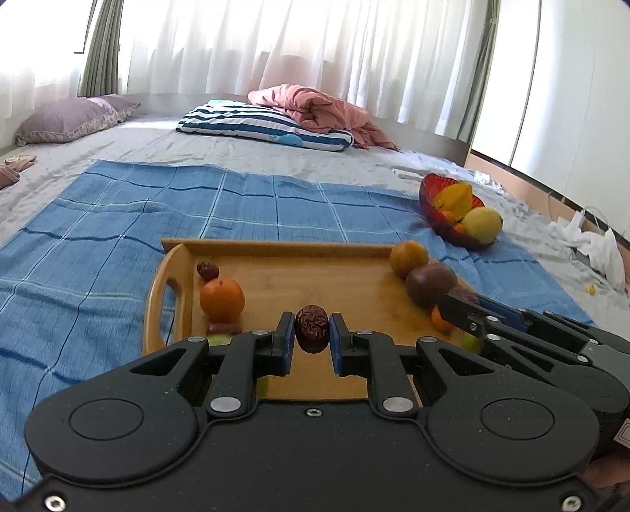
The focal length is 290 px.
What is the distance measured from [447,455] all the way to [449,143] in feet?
6.817

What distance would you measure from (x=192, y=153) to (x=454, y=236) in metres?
0.716

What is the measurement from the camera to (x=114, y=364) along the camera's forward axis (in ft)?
0.619

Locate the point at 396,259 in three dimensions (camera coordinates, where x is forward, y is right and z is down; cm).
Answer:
(37.5, 10.8, 1.4)

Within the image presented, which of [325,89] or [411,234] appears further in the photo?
[325,89]

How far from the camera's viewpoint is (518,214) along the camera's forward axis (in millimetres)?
900

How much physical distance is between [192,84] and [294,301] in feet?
5.092

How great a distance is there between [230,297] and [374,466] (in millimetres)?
226

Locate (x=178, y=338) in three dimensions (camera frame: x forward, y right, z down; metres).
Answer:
(0.220, -0.114, 0.076)

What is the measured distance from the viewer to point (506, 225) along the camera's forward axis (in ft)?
2.498

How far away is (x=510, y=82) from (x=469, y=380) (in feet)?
6.001

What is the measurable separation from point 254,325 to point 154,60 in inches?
66.47

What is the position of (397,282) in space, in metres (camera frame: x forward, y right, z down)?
(0.376, 0.110, 0.045)

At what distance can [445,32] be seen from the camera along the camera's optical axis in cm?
135.8

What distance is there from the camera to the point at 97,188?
0.425 meters

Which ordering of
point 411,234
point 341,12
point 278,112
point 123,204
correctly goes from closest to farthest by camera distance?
1. point 123,204
2. point 411,234
3. point 278,112
4. point 341,12

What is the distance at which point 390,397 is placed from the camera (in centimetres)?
6.2

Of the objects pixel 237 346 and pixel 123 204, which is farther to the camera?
pixel 123 204

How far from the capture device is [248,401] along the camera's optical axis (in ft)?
0.200

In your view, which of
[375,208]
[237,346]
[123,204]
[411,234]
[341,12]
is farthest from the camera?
[341,12]

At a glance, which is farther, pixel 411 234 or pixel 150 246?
pixel 411 234

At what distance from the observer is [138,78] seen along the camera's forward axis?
123.3 cm

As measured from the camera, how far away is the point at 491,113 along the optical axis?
54.58 inches
